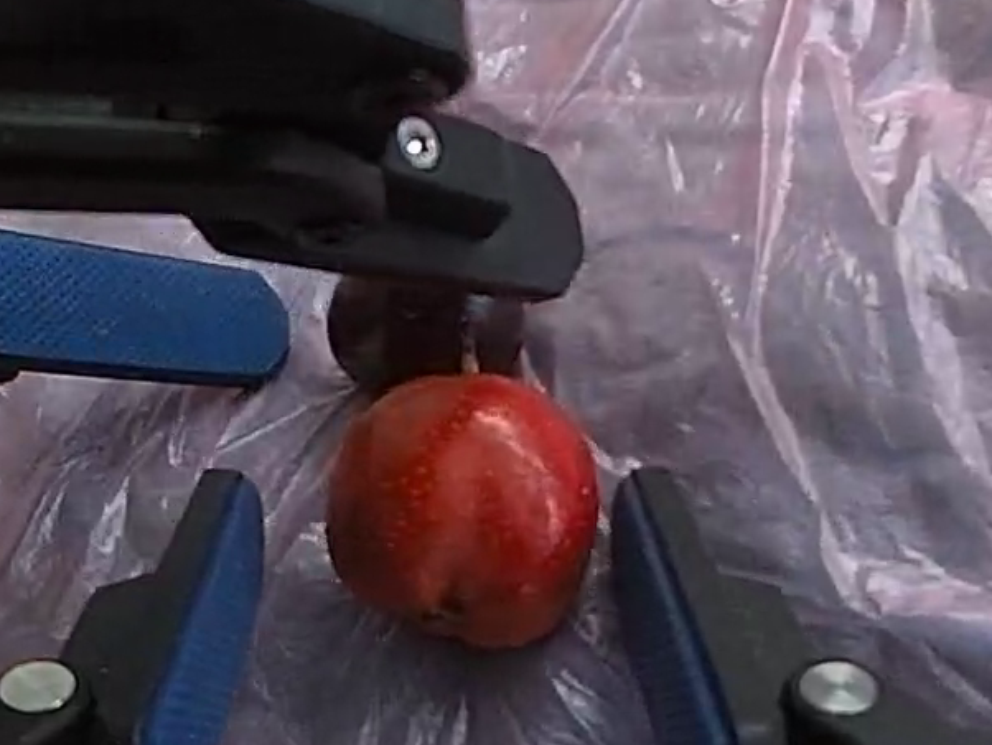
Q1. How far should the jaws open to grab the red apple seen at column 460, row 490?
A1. 3.1cm

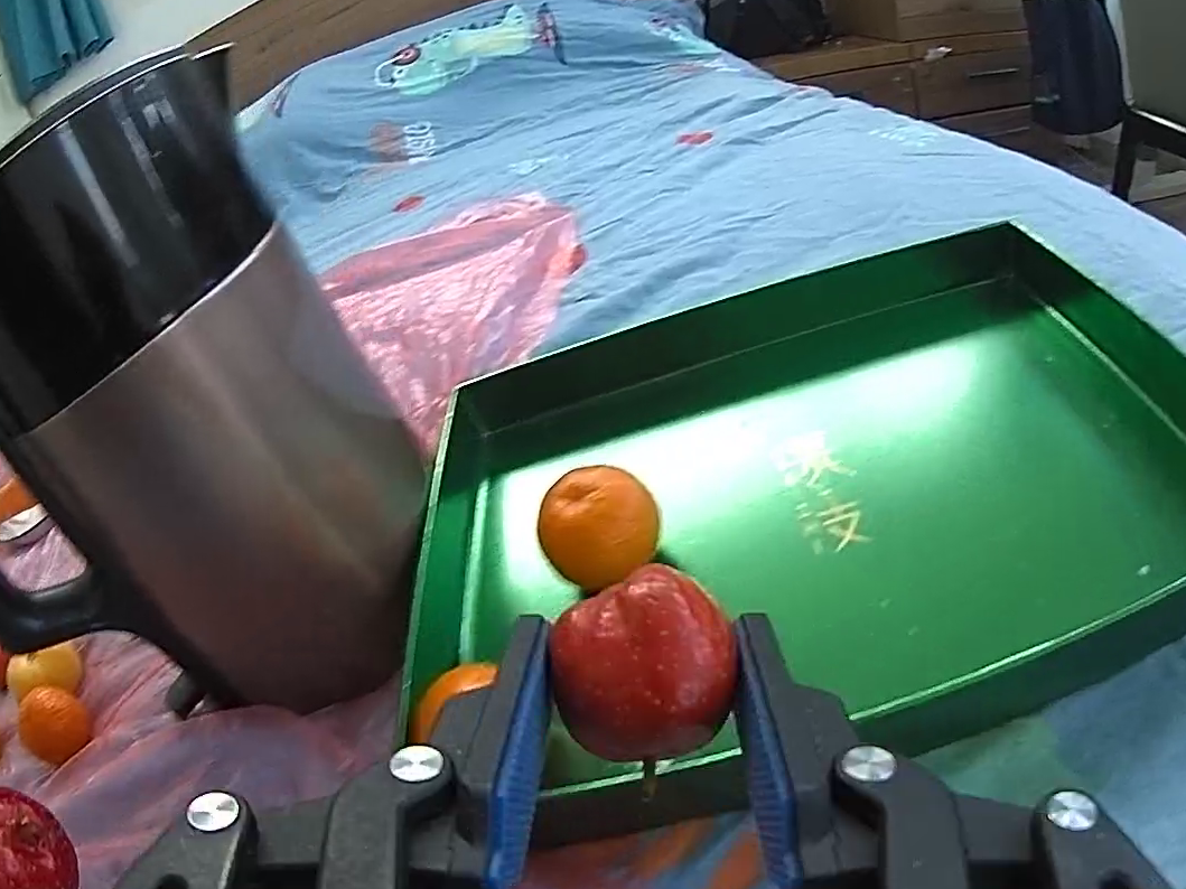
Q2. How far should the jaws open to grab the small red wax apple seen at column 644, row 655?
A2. 3.0cm

